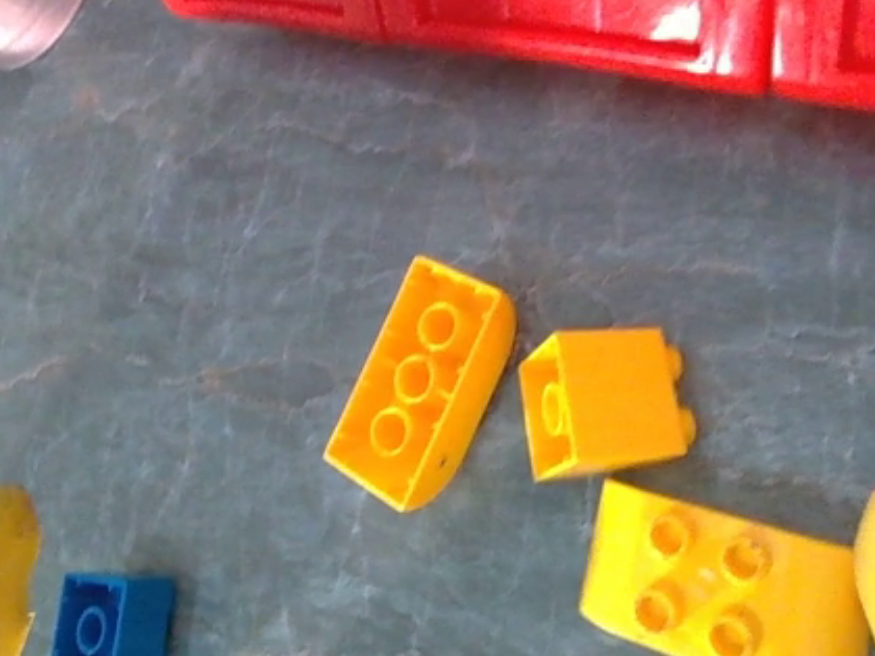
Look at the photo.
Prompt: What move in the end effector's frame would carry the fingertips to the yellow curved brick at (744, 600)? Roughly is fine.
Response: Move the gripper 6 centimetres right, 7 centimetres down and 5 centimetres forward.

